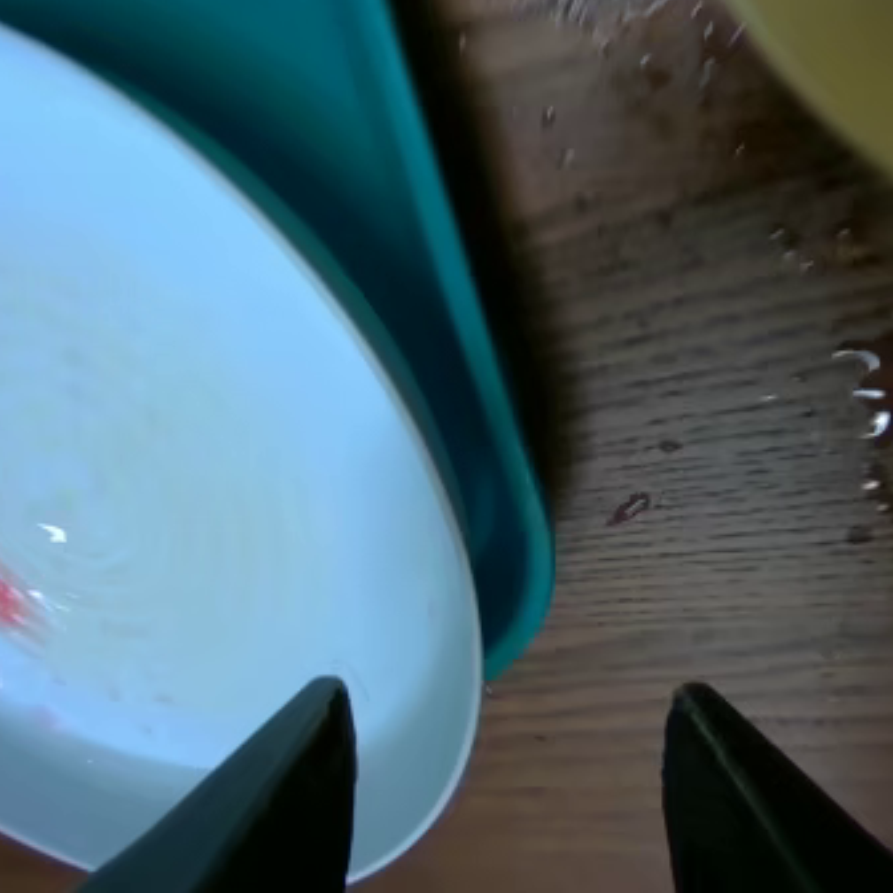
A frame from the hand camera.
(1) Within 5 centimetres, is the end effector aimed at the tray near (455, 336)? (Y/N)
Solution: Y
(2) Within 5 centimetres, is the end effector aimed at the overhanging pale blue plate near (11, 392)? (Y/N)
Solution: N
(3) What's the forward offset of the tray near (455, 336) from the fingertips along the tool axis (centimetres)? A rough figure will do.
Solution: About 6 centimetres, forward only.
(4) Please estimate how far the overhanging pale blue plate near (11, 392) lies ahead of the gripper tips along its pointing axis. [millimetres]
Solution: Roughly 84 millimetres.
